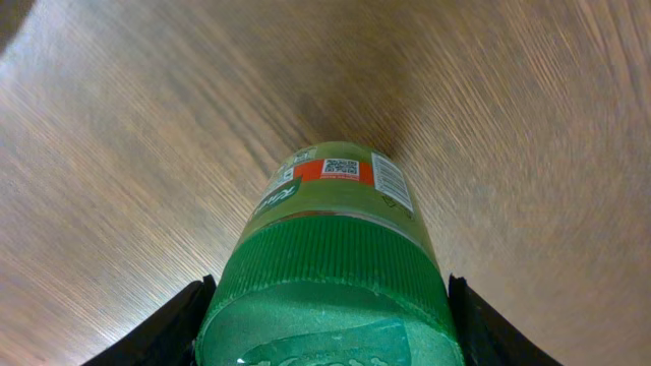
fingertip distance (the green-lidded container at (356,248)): 1.1 inches
